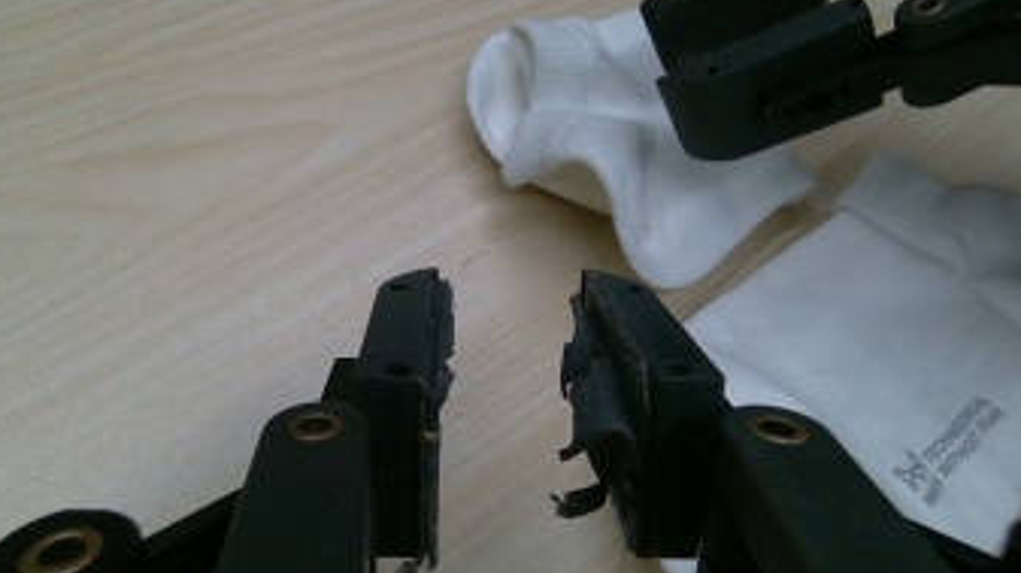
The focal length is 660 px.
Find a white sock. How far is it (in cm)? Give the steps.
Location: (574, 122)
Edges: (500, 32), (732, 245)
Span in pixels = sqrt((732 - 500)**2 + (245 - 32)**2) = 315 px
True span ~ 9.0 cm
Distance from the camera = focal length * true span / span in pixels = 660 * 9.0 / 315 = 18.9 cm
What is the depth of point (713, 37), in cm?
15.7
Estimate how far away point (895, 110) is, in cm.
23.8
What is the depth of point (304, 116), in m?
0.190
